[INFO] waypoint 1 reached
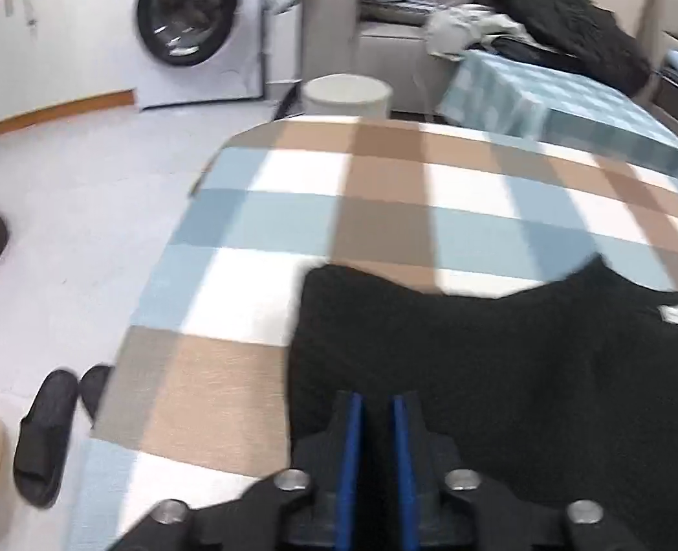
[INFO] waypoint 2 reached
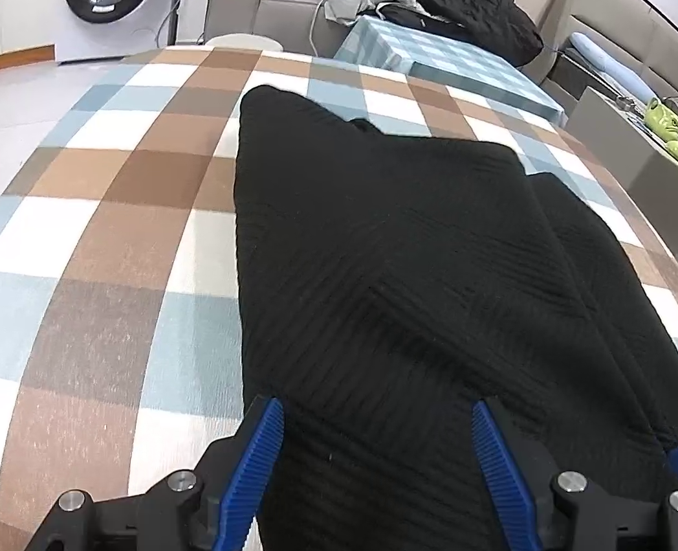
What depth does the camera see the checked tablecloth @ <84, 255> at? 7.7 in
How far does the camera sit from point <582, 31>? 79.8 in
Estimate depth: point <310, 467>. 5.7 in
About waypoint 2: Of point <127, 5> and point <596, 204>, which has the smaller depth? point <596, 204>
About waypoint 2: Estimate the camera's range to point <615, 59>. 85.4 in
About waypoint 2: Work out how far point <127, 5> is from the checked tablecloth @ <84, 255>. 69.4 in
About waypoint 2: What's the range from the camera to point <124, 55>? 58.5 in
